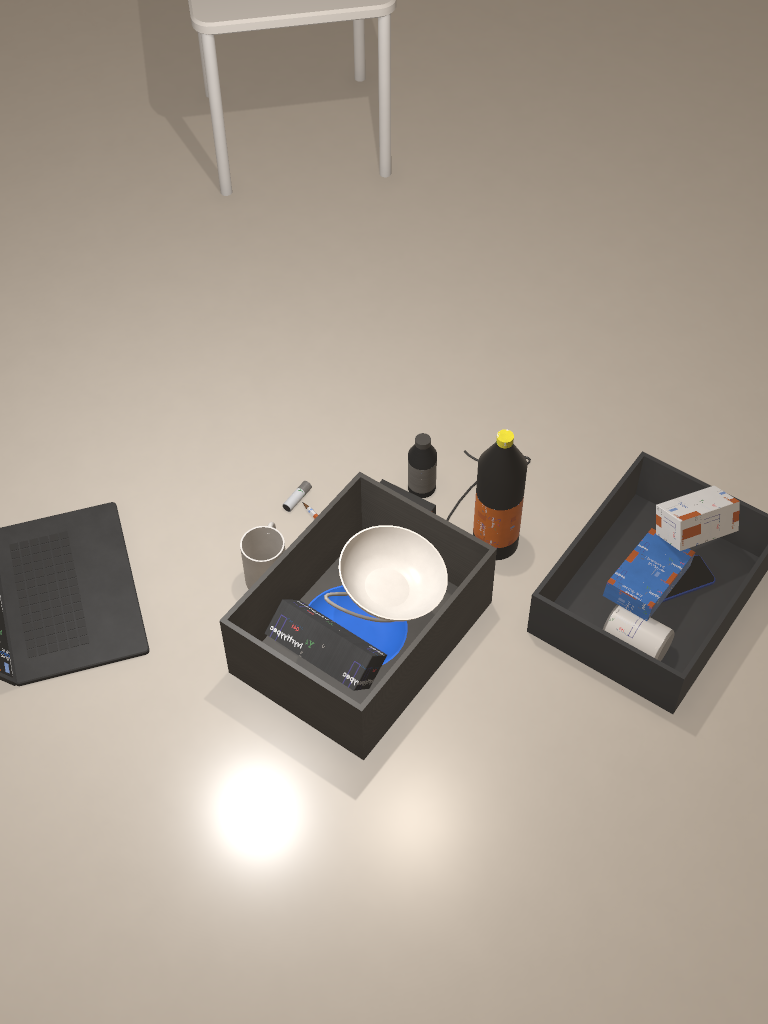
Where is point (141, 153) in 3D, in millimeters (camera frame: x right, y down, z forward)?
(-587, -867, 3407)

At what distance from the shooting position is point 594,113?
137.39 inches

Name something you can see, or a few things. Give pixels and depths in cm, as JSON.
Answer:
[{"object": "can", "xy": [640, 632], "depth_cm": 248.1}, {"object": "box", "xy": [648, 575], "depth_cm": 251.3}]

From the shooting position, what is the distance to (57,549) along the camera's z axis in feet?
8.77

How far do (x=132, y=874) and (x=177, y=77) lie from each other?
2.14 meters

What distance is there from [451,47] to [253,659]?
196.3 centimetres

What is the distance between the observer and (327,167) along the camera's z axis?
337.0 centimetres

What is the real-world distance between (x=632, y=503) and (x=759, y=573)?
0.30 metres

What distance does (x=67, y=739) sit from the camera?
8.013 feet

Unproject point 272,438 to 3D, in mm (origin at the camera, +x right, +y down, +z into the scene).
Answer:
(-226, -149, 2855)

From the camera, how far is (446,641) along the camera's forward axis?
8.162ft

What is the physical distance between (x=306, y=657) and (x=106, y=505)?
0.62 meters

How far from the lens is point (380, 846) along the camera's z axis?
7.607 feet

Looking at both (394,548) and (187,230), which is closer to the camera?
(394,548)

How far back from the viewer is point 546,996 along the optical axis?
2.17 metres

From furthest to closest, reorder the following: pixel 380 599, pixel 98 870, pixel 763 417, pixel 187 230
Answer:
pixel 187 230, pixel 763 417, pixel 380 599, pixel 98 870

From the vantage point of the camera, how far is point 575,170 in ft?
11.02

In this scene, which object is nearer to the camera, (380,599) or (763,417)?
(380,599)
